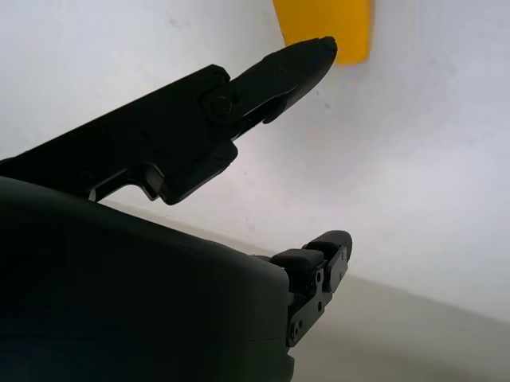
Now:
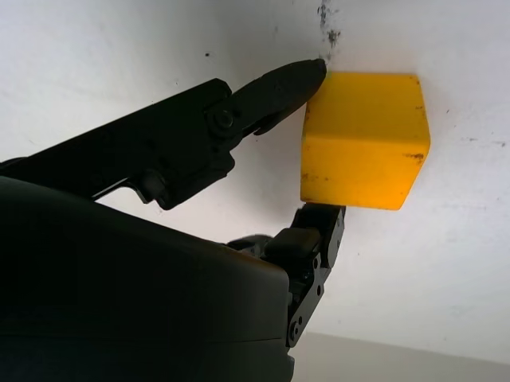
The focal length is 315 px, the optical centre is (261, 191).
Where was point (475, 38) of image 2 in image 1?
out of view
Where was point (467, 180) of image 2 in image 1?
[419, 95]
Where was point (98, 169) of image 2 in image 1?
on the gripper
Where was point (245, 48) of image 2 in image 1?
out of view
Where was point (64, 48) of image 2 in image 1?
out of view
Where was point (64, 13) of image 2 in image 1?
out of view
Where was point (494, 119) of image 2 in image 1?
[449, 39]
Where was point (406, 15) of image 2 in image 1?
out of view
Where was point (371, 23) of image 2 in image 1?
out of view
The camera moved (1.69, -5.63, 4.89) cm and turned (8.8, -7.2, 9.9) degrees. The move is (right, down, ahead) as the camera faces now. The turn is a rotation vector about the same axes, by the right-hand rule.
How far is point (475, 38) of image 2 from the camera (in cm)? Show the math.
Match in image 1: out of view, so can't triangulate
Depth ≈ 12.9 cm
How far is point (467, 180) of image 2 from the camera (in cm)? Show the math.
Match in image 1: (419, 95)
Lens distortion: small
Without the rotation = (419, 95) rotated by (-8.8, 7.2, -9.9) degrees = (448, 111)
Disparity in y = 111 − 180 = -69 px
Pixels from centre = 111 − 191 = -80 px
Depth = (focal length × move down − pixels from centre × move ahead) / disparity = (315 × (-5.63) − (-80) × 4.89) / (-69) = (-1773.45 − (-391.2)) / (-69) = -1382.25 / (-69) = 20.0 cm
